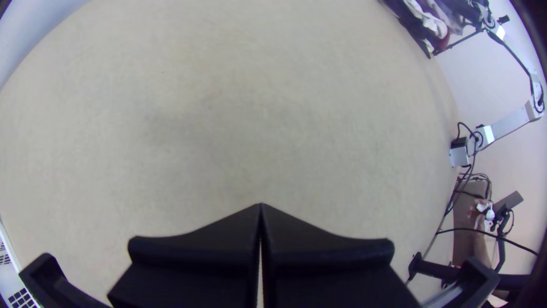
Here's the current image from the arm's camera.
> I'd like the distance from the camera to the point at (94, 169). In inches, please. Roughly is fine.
6 inches
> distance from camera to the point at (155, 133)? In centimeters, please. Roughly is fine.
18 centimeters
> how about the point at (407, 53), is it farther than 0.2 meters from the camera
yes
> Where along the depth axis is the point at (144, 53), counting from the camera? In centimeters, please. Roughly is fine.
18 centimeters
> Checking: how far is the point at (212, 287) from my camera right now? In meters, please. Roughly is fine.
0.04 meters
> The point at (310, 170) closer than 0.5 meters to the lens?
yes
